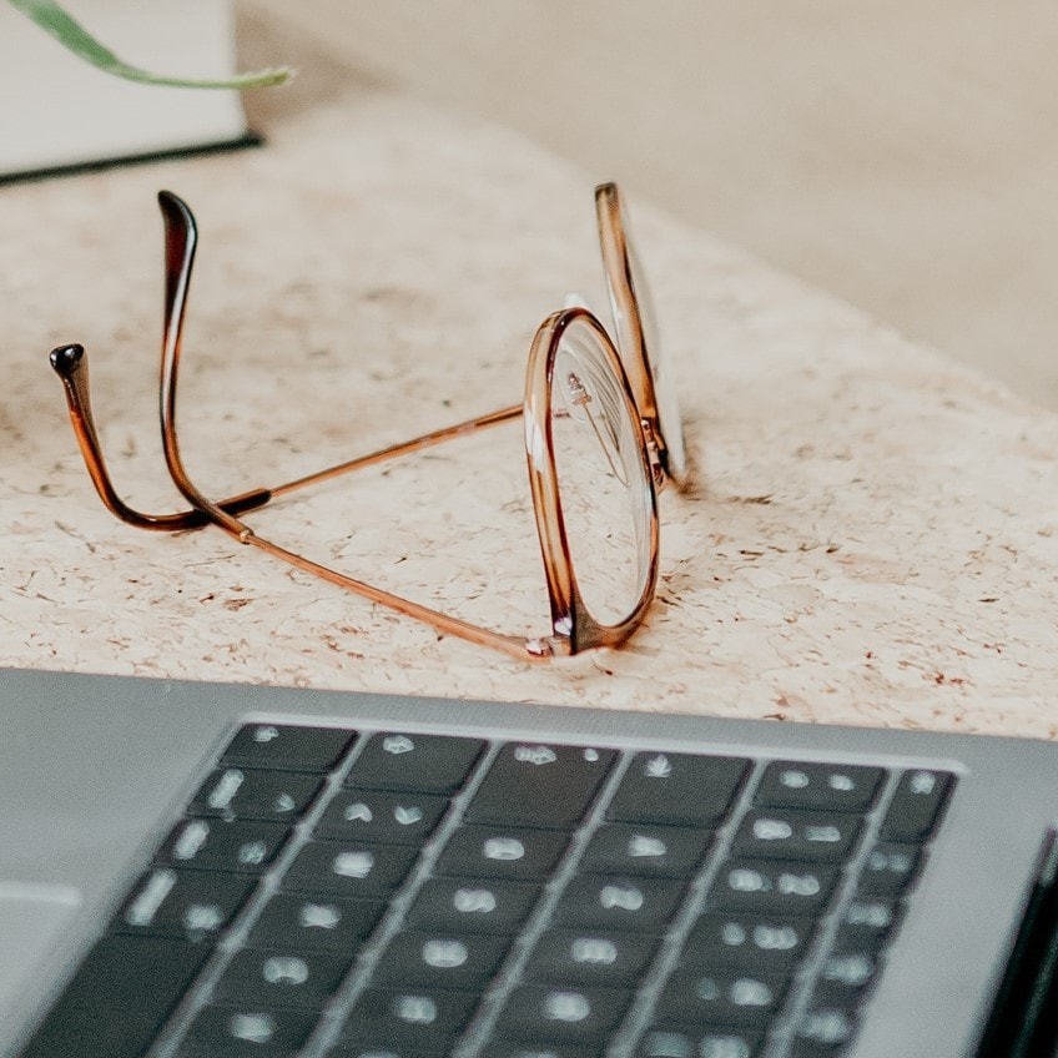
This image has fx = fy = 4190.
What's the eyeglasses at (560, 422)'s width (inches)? Around 5 inches
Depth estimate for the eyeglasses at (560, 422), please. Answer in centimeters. Around 93 centimeters
